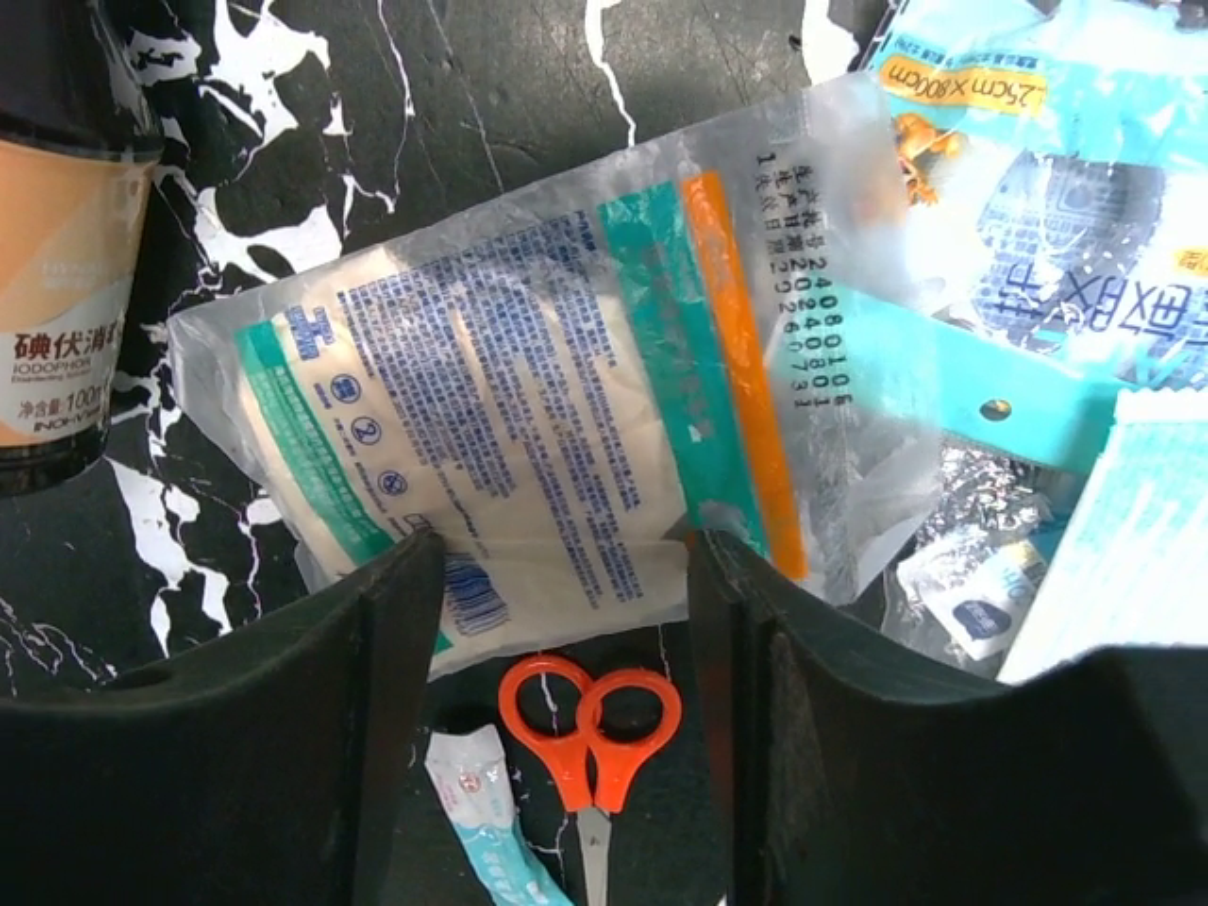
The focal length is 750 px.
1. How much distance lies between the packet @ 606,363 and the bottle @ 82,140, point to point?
8.2 cm.
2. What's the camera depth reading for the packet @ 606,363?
12.5 cm.
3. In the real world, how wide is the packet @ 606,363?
11.6 cm.
